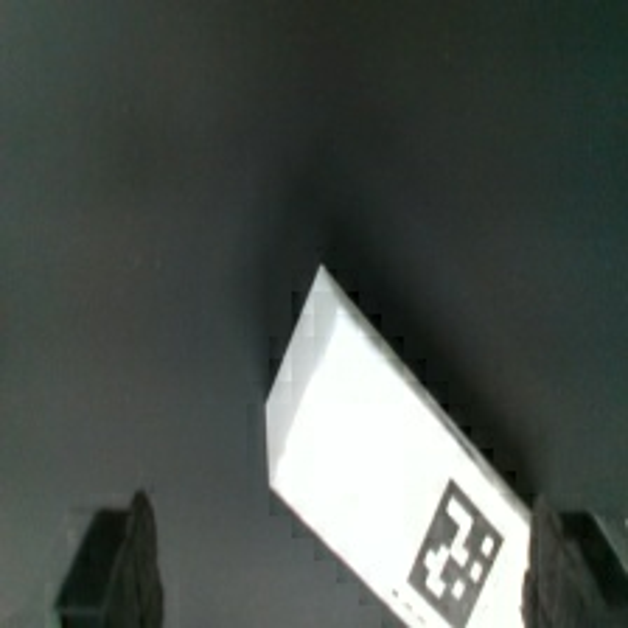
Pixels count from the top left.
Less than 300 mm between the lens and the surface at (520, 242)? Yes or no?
Yes.
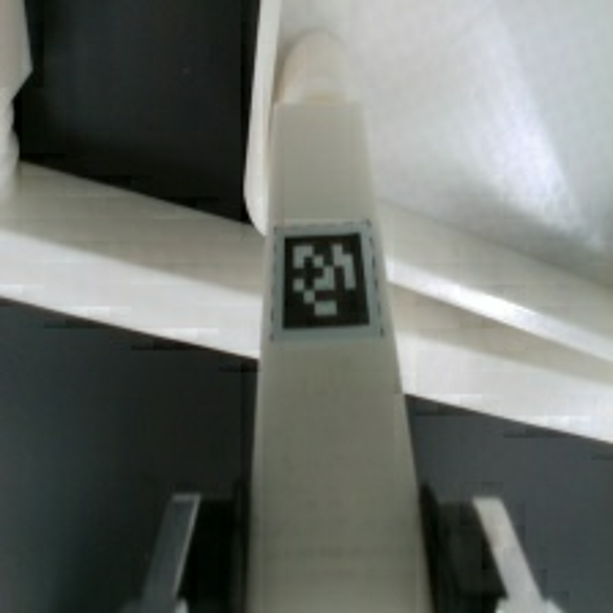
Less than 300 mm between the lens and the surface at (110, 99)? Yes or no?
Yes.
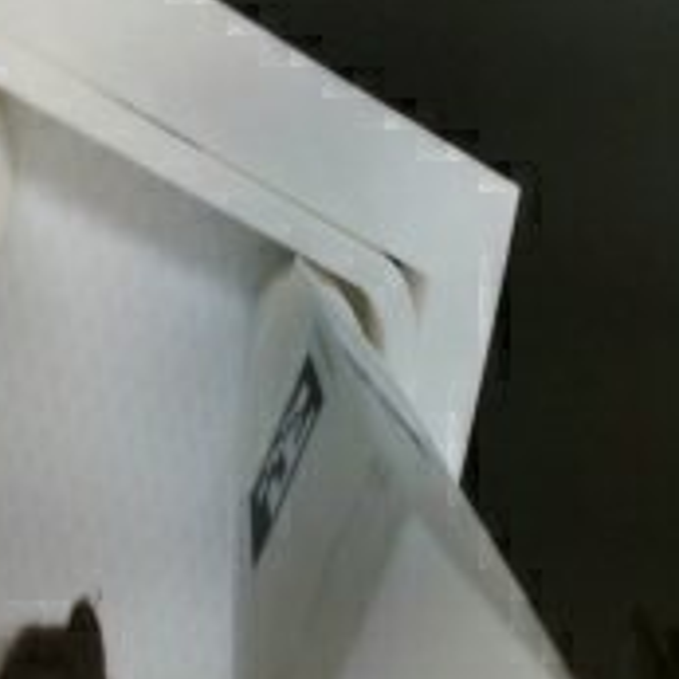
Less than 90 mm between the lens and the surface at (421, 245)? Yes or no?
No.
